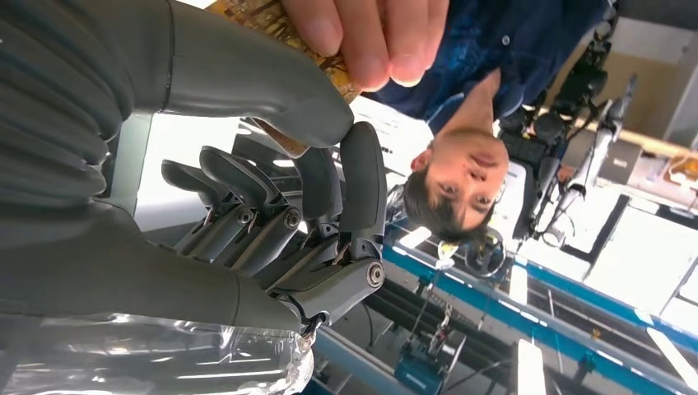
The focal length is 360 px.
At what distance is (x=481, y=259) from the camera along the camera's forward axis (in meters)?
1.608

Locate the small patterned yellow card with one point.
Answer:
[272, 20]

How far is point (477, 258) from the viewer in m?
1.611
